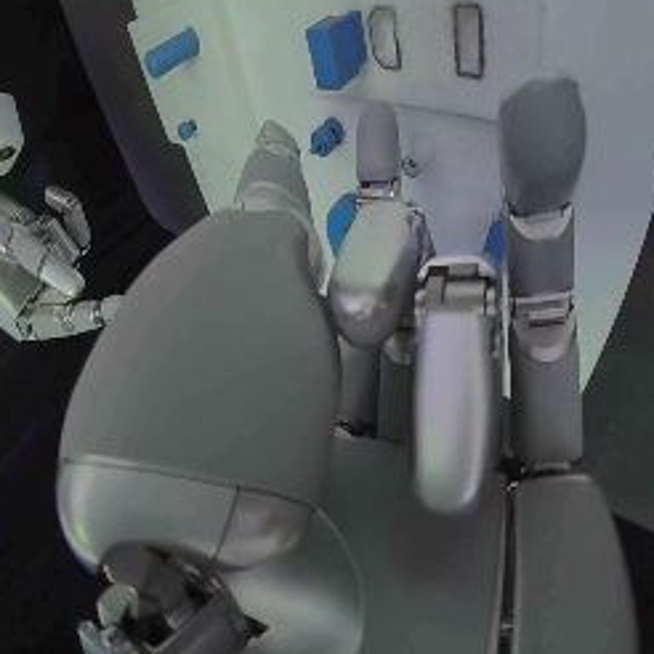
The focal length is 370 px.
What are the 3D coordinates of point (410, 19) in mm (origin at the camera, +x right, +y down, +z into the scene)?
(34, -94, 118)

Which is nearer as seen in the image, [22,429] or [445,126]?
[445,126]

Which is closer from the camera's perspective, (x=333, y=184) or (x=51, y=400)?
(x=333, y=184)

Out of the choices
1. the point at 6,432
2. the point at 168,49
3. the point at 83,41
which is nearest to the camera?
the point at 168,49

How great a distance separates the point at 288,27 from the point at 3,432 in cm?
107.1

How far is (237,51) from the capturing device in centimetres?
19.0

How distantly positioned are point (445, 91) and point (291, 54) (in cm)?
8.8

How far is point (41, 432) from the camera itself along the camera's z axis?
0.765m

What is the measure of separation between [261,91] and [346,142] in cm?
6.3

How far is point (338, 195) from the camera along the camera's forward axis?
21.5 centimetres

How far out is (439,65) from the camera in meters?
0.123

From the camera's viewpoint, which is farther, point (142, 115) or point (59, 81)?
point (59, 81)

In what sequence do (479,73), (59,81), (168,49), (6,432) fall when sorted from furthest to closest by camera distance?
(6,432) → (59,81) → (168,49) → (479,73)

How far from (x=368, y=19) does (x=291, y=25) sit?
0.049 m

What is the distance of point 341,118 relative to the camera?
0.583ft

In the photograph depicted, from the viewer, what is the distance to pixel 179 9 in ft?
0.596

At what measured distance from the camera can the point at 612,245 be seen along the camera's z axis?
128mm

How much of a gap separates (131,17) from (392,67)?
0.262 metres

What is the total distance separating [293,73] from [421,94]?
7.8cm

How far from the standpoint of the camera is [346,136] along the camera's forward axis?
0.184m

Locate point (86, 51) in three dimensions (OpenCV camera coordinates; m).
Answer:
(-0.301, -0.256, 0.332)

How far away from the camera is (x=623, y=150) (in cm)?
10.3

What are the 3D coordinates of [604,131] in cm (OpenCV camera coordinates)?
(10.4, -5.2, 10.4)
